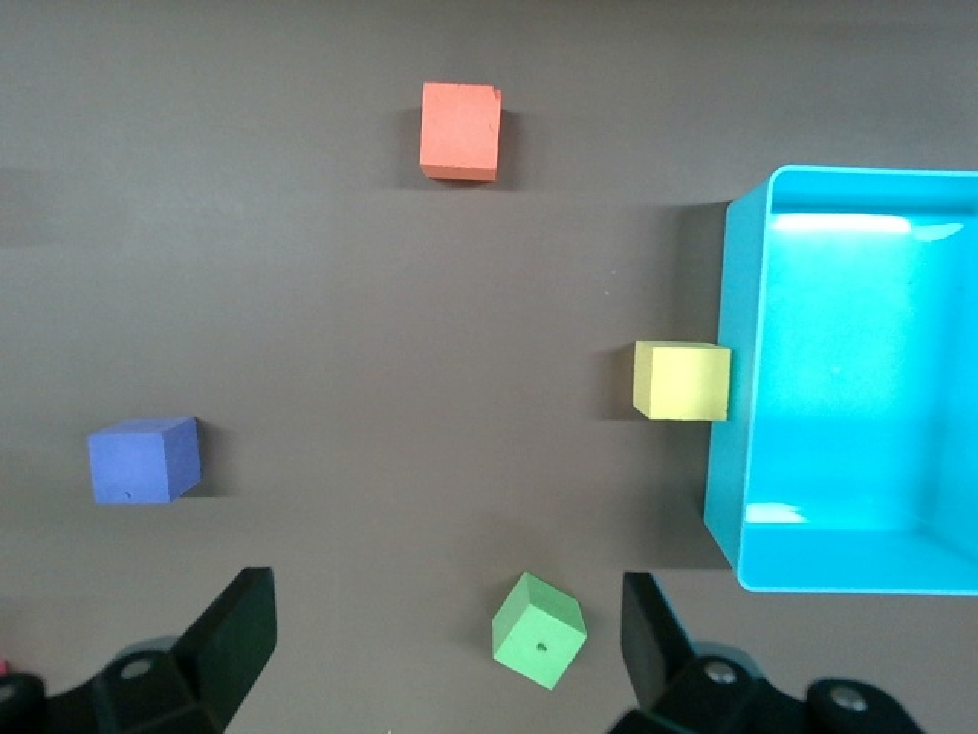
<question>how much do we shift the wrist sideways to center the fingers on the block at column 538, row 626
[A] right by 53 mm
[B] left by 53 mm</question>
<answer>[A] right by 53 mm</answer>
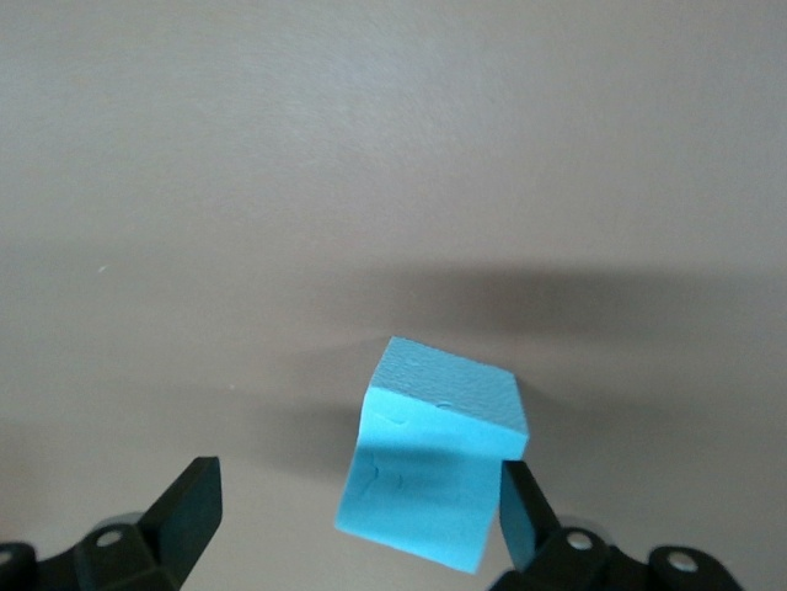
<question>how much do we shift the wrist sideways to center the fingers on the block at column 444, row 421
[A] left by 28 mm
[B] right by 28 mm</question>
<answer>[B] right by 28 mm</answer>
